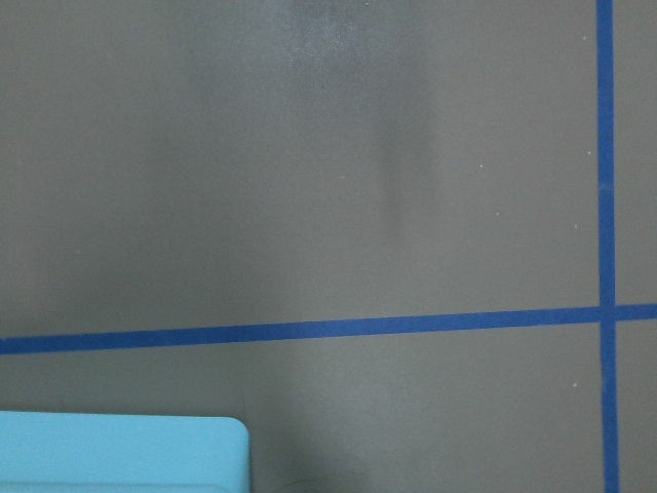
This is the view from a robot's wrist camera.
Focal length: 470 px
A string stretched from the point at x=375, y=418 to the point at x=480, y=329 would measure 3.3 inches.
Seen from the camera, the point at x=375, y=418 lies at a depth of 11.5 inches.
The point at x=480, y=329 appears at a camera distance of 11.4 inches.
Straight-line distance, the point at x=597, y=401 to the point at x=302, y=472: 7.5 inches.
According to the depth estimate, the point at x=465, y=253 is 11.3 inches from the camera.
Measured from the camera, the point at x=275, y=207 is 11.0 inches away.
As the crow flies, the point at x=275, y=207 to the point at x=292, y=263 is 1.4 inches.
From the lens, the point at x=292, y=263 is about 11.1 inches away.
